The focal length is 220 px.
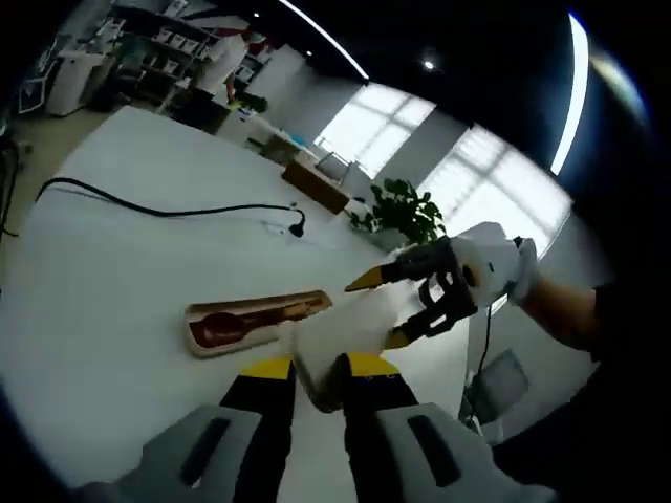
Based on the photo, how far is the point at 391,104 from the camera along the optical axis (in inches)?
116.97

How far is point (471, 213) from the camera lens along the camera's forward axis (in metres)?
2.083

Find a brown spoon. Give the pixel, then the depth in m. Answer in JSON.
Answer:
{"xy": [226, 327], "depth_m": 0.201}

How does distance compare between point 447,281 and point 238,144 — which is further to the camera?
point 238,144

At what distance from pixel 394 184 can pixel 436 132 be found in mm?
2249

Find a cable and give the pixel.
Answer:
[167, 213]

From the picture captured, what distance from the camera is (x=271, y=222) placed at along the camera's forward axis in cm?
49.2

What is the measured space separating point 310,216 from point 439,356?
0.593 meters

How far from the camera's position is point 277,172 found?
886 mm

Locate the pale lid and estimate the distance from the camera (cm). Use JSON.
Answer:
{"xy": [341, 330], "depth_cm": 13.1}

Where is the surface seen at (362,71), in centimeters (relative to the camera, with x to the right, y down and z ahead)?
(68.6, -349.5, 318.5)

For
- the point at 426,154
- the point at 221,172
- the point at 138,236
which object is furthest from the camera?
the point at 426,154

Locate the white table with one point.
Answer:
[105, 272]

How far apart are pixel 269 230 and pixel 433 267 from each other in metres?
0.342

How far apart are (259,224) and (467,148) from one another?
2.857 meters

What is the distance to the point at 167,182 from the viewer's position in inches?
12.68

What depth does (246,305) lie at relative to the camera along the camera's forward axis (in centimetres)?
24.2

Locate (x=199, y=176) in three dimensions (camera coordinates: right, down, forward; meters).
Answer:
(-0.288, -0.172, 0.421)

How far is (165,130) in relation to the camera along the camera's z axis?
0.466 meters

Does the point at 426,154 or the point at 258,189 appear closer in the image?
the point at 258,189

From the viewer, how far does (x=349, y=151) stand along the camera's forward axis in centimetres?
333.5

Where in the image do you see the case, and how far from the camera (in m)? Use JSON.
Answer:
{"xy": [257, 323], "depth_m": 0.238}
